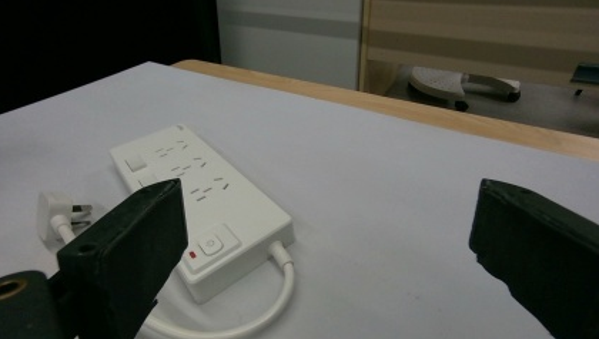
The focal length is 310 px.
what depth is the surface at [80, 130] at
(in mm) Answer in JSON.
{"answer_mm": 418}

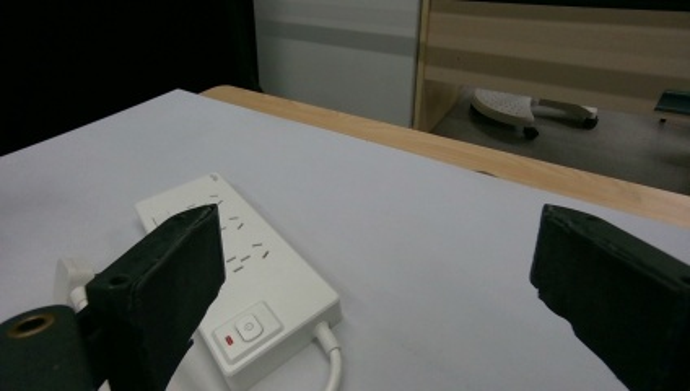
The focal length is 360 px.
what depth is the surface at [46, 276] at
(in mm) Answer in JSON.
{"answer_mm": 299}

